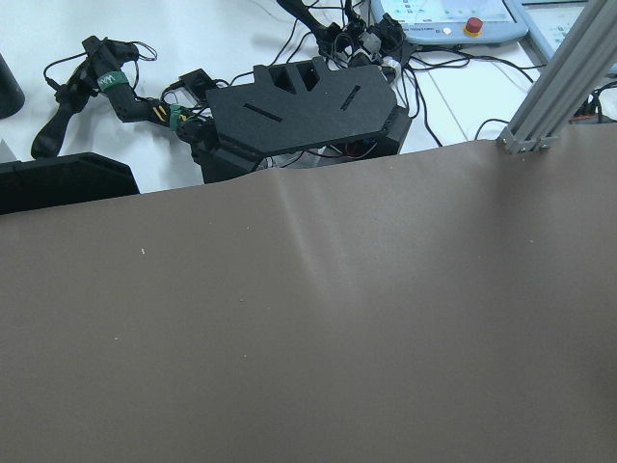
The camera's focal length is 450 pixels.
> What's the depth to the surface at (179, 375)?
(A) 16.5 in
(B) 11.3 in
A
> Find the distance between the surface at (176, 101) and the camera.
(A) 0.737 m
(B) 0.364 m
A
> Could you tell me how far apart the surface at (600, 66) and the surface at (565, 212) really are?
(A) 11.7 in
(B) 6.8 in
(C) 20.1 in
B
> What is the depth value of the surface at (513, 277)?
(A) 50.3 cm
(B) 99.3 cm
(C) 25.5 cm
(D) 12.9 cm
A
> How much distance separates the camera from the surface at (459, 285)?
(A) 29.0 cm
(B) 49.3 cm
B
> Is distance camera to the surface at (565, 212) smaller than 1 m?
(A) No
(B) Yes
B
